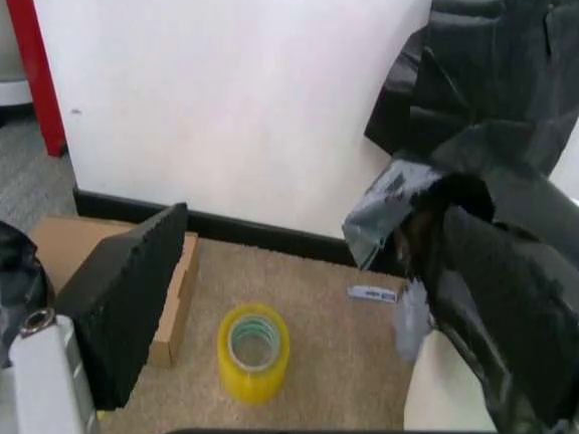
Question: depth of the bag at <511, 293>
Answer: roughly 9.2 cm

Question: If you measured straight from the bag at <511, 293> to the point at <40, 7> with a ruler, what would you get?
Answer: roughly 68.9 cm

Question: How far off is the point at <514, 341> from whoever took this picture?
Answer: roughly 9.0 cm

